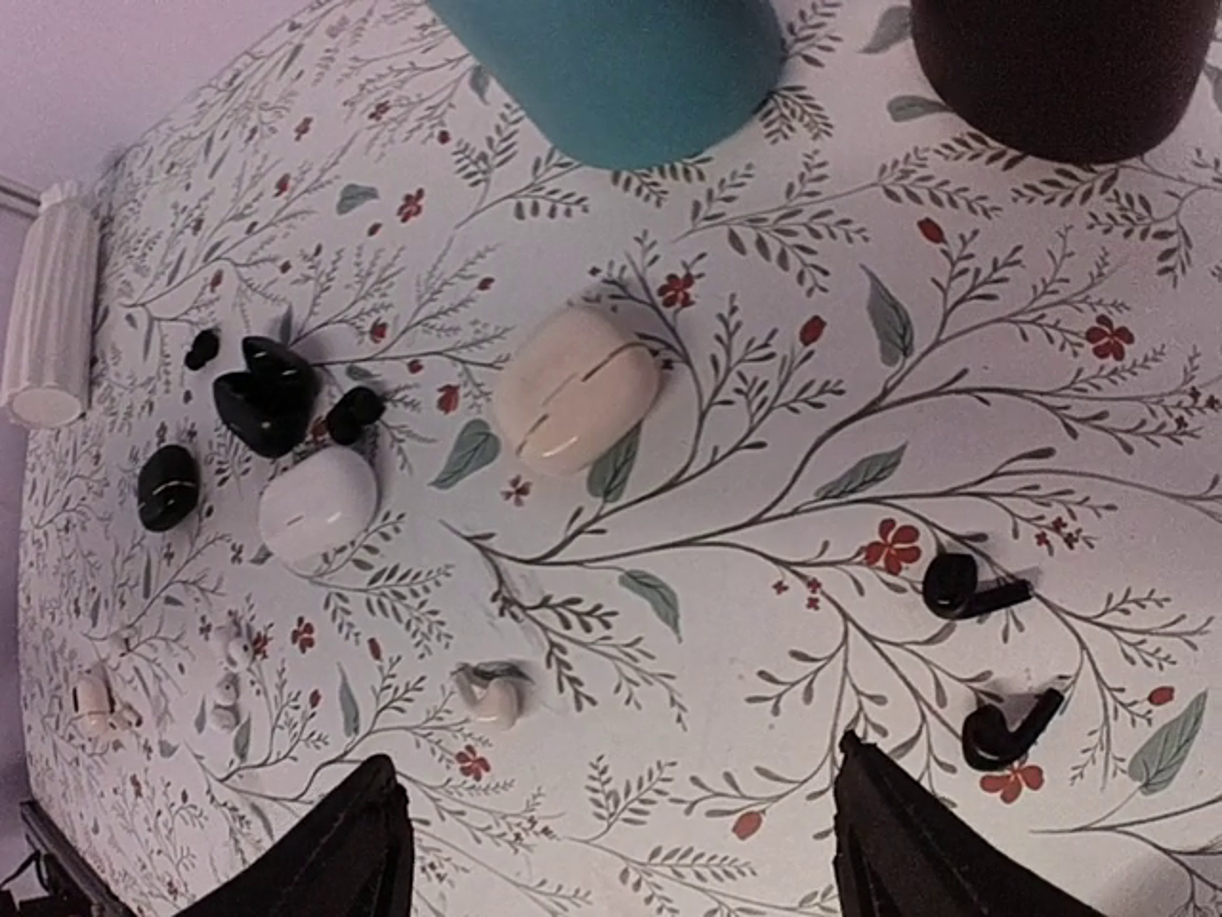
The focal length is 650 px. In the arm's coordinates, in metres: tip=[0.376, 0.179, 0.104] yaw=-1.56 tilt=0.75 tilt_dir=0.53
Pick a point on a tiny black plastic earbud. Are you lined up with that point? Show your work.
Tiny black plastic earbud: at (951, 577)
Going straight down, the gripper lands at: (761, 687)
Error right in the picture ≈ 0.055 m
Error up in the picture ≈ 0.028 m
Picture right, in the arm's axes = (cos(yaw), sin(yaw)) = (cos(-1.56), sin(-1.56)) = (0.011, -1.000)
Picture up, in the arm's axes = (-sin(yaw), cos(yaw)) = (1.000, 0.011)
Move = error right × picture right + error up × picture up = 0.055 × (0.011, -1.000) + 0.028 × (1.000, 0.011) = (0.029, -0.055) m
Goal = tip + move = (0.376, 0.179) + (0.029, -0.055) = (0.405, 0.124) m
Length of the move = √(0.029² + (-0.055)²) = 0.062 m
Lined up (within 0.02 m)? 0.062 ≥ 0.02, so no
